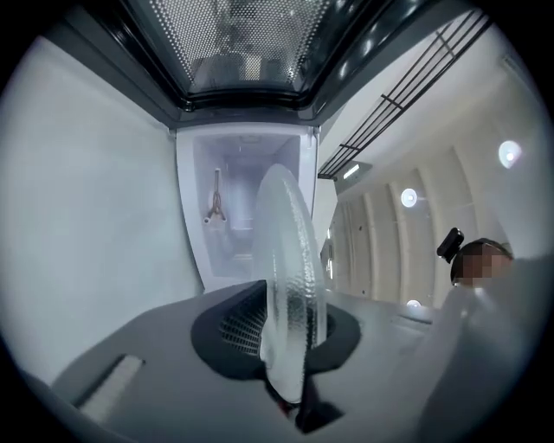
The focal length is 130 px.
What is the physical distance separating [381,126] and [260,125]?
3413 millimetres

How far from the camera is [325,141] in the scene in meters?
2.438

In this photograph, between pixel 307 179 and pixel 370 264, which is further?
pixel 370 264

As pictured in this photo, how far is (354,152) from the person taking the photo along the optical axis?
9.609ft

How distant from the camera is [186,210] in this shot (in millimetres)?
211

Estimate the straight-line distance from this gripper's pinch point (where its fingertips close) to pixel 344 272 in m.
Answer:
6.116

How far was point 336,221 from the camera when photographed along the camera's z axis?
5.535 m

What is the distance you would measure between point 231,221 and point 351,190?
5.087 m

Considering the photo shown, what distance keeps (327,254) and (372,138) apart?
470.6 cm

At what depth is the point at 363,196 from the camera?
431.7 centimetres

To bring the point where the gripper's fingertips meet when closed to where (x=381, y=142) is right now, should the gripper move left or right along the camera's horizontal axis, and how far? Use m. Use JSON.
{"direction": "right", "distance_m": 2.577}

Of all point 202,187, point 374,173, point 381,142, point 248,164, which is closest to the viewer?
point 202,187

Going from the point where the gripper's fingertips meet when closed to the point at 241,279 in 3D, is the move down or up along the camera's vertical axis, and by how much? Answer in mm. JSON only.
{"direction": "down", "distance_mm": 79}

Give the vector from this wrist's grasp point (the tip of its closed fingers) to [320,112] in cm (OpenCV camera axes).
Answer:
(5.2, -19.2, 2.6)

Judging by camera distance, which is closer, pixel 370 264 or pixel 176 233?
pixel 176 233

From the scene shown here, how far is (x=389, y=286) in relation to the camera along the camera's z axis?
3.117 meters

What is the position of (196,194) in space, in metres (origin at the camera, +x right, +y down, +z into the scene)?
(-0.137, -0.045, 0.207)

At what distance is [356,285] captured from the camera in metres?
4.316

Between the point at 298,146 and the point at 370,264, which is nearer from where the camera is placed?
the point at 298,146

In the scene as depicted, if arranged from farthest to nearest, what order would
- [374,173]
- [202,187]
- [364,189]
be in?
[364,189]
[374,173]
[202,187]

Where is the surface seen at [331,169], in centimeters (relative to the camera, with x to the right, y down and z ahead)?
(182.4, -161.8, 380.0)

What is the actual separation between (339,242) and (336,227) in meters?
0.709

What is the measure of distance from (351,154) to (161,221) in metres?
4.045

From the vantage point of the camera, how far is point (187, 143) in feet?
0.570

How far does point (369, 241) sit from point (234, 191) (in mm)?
5112

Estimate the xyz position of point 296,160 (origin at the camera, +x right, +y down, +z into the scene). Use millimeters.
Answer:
(37, -102, 210)

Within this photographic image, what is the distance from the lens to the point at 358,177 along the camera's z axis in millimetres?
3853
